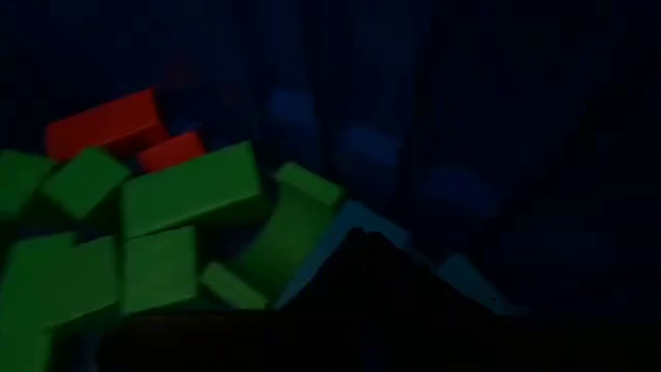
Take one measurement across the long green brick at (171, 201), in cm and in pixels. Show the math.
Real size ≈ 5.6 cm
Opposite edges: (123, 215), (259, 178)
Apparent size = sqrt((259 - 123)^2 + (215 - 178)^2) = 141 px
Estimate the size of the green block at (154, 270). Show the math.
Real size ≈ 2.6 cm
Opposite edges: (125, 277), (196, 262)
Apparent size = sqrt((196 - 125)^2 + (277 - 262)^2) = 73 px
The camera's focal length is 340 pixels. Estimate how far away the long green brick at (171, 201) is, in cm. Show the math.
Distance from the camera = focal length * real size / apparent size = 340 * 5.6 / 141 = 13.5 cm
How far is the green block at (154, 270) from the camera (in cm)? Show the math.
Distance from the camera = focal length * real size / apparent size = 340 * 2.6 / 73 = 12.1 cm
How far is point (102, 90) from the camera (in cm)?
18.9
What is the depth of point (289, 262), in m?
0.13
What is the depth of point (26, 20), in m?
0.15
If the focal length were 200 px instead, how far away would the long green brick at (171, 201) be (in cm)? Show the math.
Distance from the camera = focal length * real size / apparent size = 200 * 5.6 / 141 = 7.9 cm
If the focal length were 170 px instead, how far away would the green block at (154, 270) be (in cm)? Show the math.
Distance from the camera = focal length * real size / apparent size = 170 * 2.6 / 73 = 6.1 cm
